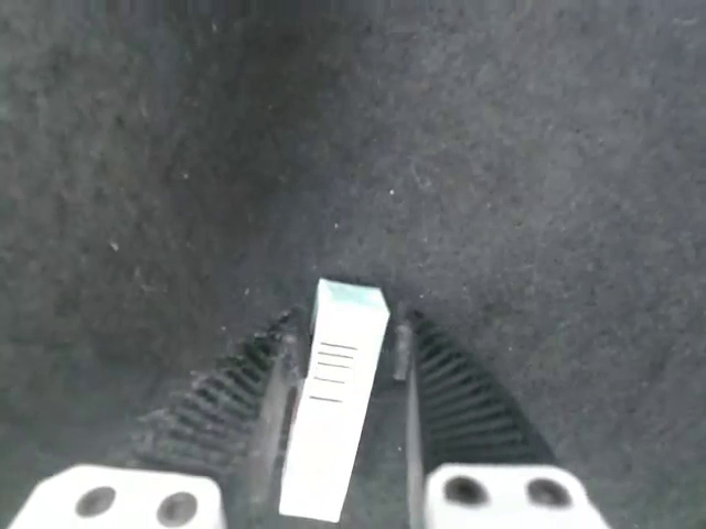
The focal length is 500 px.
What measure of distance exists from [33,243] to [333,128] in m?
0.090

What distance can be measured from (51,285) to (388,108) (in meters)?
0.107

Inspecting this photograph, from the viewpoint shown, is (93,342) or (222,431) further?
(93,342)

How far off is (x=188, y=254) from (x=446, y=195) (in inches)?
2.90

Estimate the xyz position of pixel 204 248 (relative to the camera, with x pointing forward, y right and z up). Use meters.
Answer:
(0.140, -0.044, 0.005)

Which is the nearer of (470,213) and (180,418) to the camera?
(180,418)

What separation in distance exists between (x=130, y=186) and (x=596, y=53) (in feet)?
0.412

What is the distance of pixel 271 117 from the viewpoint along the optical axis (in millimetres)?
129

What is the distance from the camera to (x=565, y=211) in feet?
0.450

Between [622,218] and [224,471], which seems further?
[622,218]

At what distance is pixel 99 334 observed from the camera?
147 mm

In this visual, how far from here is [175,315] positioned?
0.145 metres

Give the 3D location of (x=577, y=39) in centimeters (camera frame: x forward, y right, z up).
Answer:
(12.4, 5.4, 5.6)

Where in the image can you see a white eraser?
[337,386]

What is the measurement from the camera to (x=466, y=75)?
0.126 meters

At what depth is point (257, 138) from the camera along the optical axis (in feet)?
0.429

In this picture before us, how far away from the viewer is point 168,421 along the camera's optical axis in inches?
3.63

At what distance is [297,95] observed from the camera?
5.03 inches
